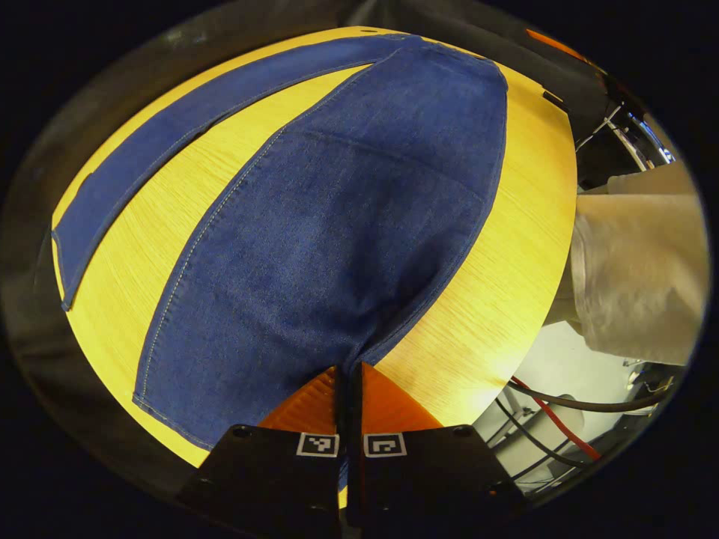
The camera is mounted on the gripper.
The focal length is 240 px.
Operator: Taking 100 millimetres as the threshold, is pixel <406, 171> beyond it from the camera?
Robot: yes
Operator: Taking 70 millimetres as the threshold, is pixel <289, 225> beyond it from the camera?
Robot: yes
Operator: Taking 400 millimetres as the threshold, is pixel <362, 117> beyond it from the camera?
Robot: no
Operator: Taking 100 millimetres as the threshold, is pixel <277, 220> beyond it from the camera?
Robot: yes
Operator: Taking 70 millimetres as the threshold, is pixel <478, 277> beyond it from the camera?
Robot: yes
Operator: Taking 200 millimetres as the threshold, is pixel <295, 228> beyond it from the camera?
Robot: no
